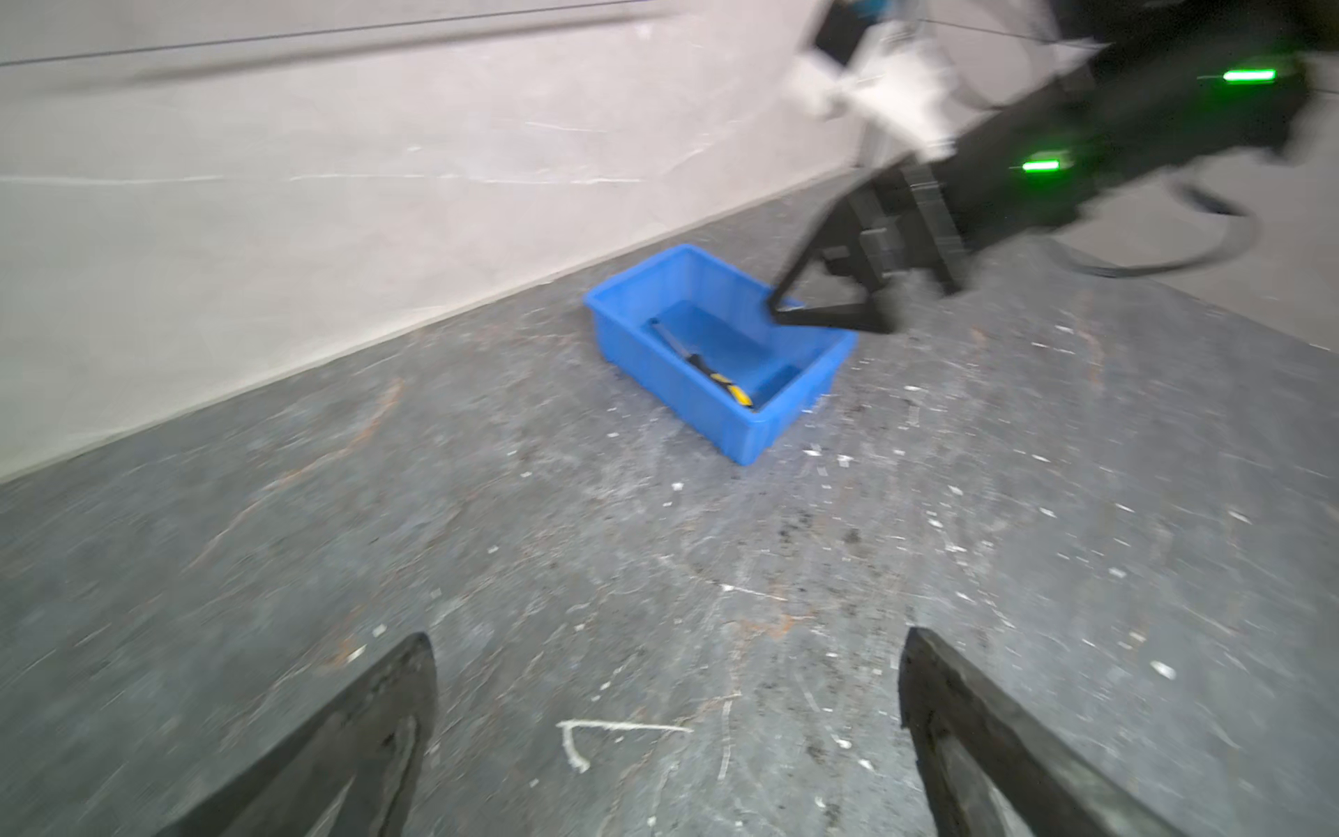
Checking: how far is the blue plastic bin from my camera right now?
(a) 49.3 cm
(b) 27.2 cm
(a) 49.3 cm
